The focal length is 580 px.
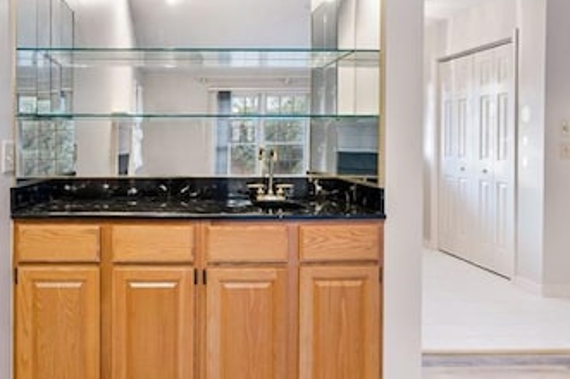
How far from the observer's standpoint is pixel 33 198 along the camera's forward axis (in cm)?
256

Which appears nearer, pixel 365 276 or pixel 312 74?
pixel 365 276

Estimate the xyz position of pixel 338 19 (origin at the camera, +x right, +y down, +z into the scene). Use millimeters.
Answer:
(266, -871, 2991)

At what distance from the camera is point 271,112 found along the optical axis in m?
3.11

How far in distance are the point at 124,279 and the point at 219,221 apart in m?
0.47

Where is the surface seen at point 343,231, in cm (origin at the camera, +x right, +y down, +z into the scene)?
(23, 17, 255)

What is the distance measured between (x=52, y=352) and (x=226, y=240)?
0.87 m

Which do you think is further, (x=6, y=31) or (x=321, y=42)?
(x=321, y=42)

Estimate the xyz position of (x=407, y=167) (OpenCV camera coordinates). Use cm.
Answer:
(51, -10, 258)

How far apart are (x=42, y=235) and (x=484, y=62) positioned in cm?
460

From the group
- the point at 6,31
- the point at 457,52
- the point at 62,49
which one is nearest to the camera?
the point at 6,31

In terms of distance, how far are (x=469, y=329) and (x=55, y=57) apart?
3041 millimetres

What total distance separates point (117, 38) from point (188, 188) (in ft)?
2.93

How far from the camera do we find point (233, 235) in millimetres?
2476

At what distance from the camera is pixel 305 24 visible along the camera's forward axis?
10.3ft

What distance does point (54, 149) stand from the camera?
2.85 metres

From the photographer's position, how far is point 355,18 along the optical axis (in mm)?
2809

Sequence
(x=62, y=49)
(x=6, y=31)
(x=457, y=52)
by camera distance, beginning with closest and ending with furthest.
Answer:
(x=6, y=31)
(x=62, y=49)
(x=457, y=52)

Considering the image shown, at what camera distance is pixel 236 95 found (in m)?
3.07

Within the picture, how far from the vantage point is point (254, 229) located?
2484mm

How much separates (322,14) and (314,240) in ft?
4.17

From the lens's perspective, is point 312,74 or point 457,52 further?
point 457,52

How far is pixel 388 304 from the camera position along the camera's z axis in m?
2.59
